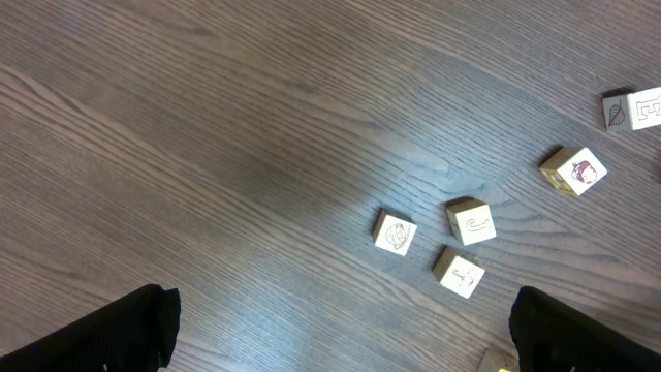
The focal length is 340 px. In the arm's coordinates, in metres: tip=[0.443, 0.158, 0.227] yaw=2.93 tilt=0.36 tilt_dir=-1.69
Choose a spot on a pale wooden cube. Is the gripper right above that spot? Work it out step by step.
Pale wooden cube: pixel (632, 110)
Spot straight below the gripper: (339, 198)
Error right in the picture ≈ 0.240 m
Error up in the picture ≈ 0.080 m
Picture right, in the arm's axes = (cos(yaw), sin(yaw)) = (cos(2.93), sin(2.93)) = (-0.978, 0.210)
Picture up, in the arm's axes = (-sin(yaw), cos(yaw)) = (-0.210, -0.978)
Move = error right · picture right + error up · picture up = 0.240 · (-0.978, 0.210) + 0.080 · (-0.210, -0.978) = (-0.252, -0.028) m
Goal = tip + move = (0.443, 0.158) + (-0.252, -0.028) = (0.191, 0.130) m
Length of the move = √((-0.252)² + (-0.028)²) = 0.254 m
Lined up (within 0.02 m)? 0.254 ≥ 0.02, so no
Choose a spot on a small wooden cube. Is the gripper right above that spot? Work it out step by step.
Small wooden cube: pixel (458, 273)
Spot straight below the gripper: (339, 198)
Error right in the picture ≈ 0.106 m
Error up in the picture ≈ -0.061 m
Picture right, in the arm's axes = (cos(yaw), sin(yaw)) = (cos(2.93), sin(2.93)) = (-0.978, 0.210)
Picture up, in the arm's axes = (-sin(yaw), cos(yaw)) = (-0.210, -0.978)
Move = error right · picture right + error up · picture up = 0.106 · (-0.978, 0.210) + (-0.061) · (-0.210, -0.978) = (-0.091, 0.082) m
Goal = tip + move = (0.443, 0.158) + (-0.091, 0.082) = (0.352, 0.240) m
Length of the move = √((-0.091)² + 0.082²) = 0.122 m
Lined up (within 0.02 m)? 0.122 ≥ 0.02, so no
